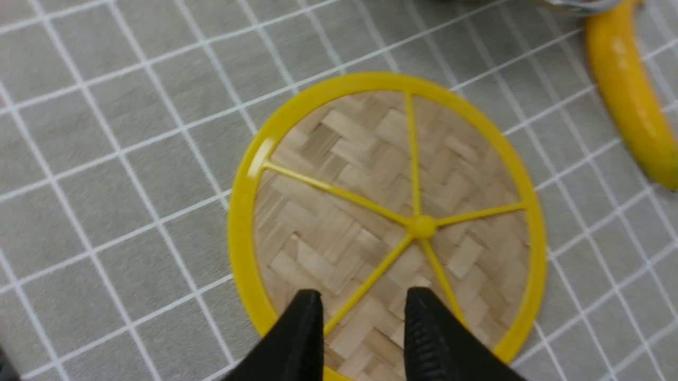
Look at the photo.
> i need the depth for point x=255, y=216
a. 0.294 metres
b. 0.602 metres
a.
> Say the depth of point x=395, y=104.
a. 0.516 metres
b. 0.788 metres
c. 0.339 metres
c.
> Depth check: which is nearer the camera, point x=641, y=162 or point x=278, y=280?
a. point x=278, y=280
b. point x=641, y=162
a.
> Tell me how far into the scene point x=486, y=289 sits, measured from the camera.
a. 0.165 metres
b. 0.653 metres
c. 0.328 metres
c.
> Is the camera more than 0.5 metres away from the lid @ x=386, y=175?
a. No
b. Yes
a.
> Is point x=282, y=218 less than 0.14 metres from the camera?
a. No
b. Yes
a.
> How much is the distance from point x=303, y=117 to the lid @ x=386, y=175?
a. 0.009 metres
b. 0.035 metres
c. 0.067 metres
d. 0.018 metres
c.
